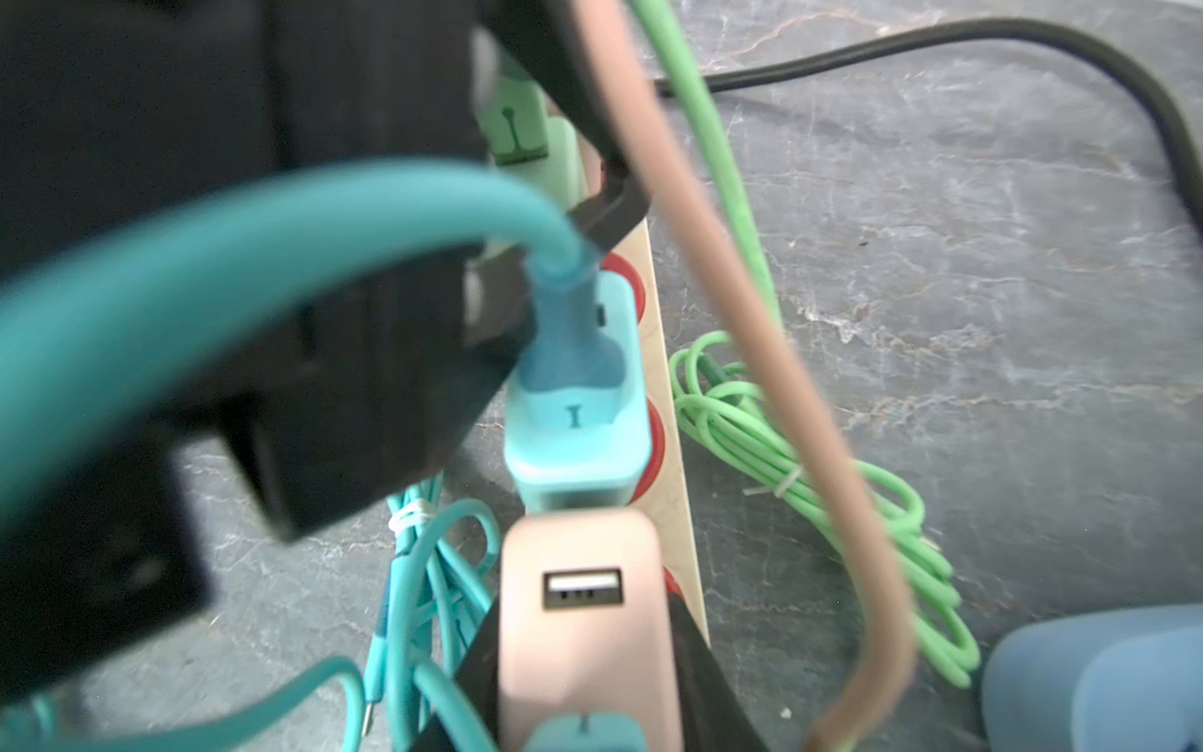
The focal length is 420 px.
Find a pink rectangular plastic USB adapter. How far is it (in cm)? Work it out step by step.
Position in the image: (586, 633)
Opposite edges: (500, 629), (670, 629)
Apparent size = 670 - 500 = 170 px
Physical size ≈ 2.6 cm
Distance from the camera = focal length * physical size / apparent size = 420 * 2.6 / 170 = 6.4 cm
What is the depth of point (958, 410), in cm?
14.5
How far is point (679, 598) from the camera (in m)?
0.088
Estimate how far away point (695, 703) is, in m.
0.063
